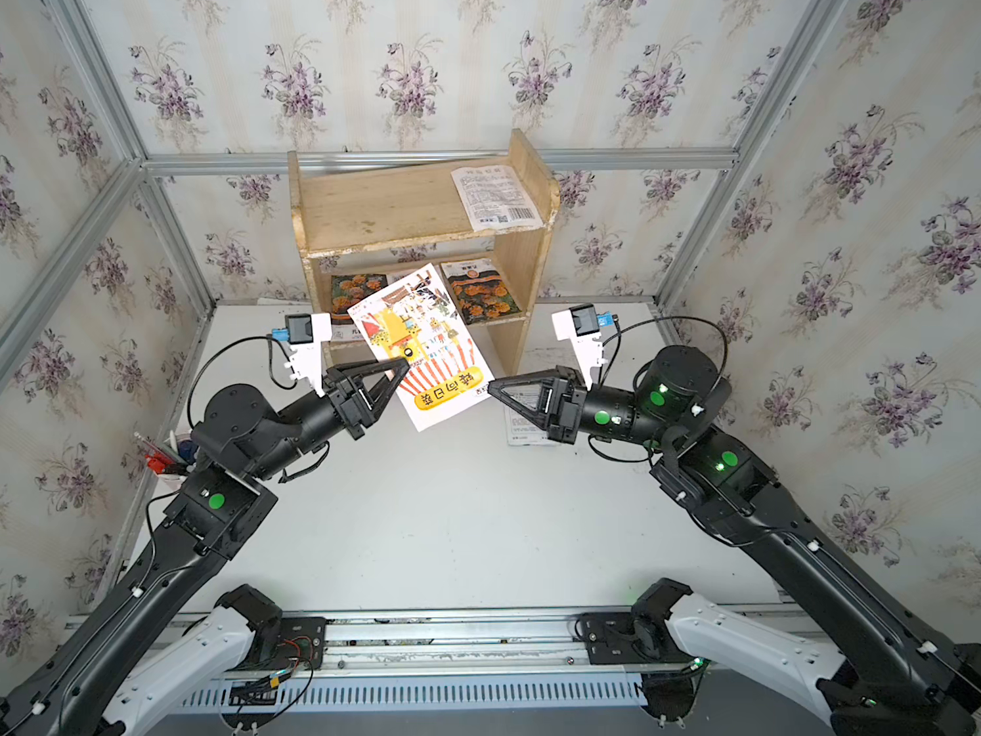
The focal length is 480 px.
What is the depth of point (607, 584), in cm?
81.0
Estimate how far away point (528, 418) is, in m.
0.545
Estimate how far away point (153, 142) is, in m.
0.936
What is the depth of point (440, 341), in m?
0.561
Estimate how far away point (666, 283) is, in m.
1.226
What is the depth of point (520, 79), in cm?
88.3
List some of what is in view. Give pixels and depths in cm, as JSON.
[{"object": "white barcode seed bag", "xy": [490, 195], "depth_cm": 78.2}]
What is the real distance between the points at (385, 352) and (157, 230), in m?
0.766
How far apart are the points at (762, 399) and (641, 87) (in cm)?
65.2
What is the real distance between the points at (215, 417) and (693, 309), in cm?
113.8
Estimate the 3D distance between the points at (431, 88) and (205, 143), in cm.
45.4
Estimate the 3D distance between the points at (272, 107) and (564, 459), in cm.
88.1
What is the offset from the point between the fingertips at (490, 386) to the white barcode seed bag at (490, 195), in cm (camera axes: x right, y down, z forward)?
3.2, -29.3, 21.7
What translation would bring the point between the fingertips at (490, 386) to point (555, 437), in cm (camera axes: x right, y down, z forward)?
6.1, 5.0, -5.6
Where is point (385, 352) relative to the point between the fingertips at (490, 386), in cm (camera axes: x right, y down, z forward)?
-12.4, -4.0, 0.7
